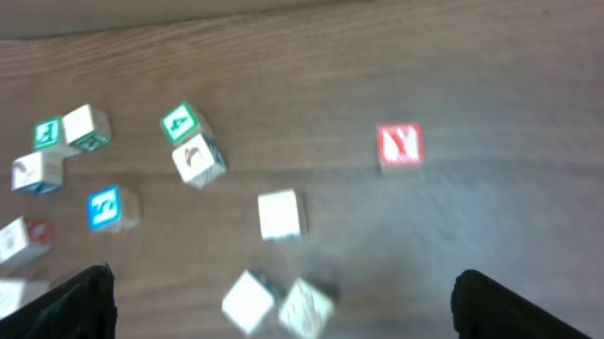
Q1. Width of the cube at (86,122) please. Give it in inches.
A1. The cube at (86,122): about 1.6 inches.

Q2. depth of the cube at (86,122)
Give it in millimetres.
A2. Approximately 365 millimetres.

